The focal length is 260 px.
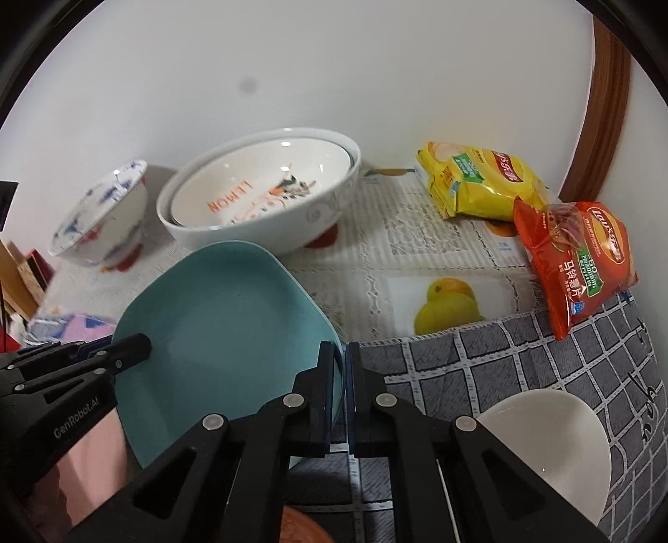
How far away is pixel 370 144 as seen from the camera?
0.992 feet

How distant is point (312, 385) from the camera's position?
8.4cm

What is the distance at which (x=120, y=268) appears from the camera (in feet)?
0.77

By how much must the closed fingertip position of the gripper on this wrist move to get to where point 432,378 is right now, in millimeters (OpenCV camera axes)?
(58, 23, 19)

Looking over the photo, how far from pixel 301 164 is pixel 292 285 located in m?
0.19

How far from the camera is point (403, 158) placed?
12.43 inches

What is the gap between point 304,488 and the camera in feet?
0.37

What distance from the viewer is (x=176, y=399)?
126mm

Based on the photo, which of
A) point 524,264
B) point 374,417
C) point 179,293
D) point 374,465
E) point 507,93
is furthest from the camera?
point 507,93

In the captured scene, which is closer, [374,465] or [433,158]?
[374,465]

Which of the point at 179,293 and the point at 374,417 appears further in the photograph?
the point at 179,293

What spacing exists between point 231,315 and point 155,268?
159 mm

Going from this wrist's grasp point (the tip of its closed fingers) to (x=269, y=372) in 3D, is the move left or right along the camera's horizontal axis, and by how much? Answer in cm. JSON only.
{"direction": "left", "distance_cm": 4.0}

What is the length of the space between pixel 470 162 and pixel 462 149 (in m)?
0.03

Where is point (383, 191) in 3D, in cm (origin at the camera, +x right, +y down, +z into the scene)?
(5.0, -10.8, 28.4)

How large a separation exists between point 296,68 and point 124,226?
0.27 meters

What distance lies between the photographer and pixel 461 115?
10.48 inches

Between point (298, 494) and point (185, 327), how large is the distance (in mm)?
126

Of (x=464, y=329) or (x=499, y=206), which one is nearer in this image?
(x=464, y=329)

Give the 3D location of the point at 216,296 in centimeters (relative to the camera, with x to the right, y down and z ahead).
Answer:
(-8.1, 0.8, 15.5)

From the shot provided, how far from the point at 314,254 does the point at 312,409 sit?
0.545 feet

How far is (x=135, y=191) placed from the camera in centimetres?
20.5

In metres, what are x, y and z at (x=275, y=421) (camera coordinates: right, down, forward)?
(-0.018, 0.039, 0.064)

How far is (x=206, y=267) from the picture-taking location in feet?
0.51

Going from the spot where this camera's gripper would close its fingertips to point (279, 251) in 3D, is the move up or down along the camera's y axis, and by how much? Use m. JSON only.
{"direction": "up", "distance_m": 0.062}

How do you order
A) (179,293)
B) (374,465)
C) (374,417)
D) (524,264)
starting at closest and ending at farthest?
1. (374,417)
2. (374,465)
3. (179,293)
4. (524,264)

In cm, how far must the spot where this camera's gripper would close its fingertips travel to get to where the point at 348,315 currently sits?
5.3
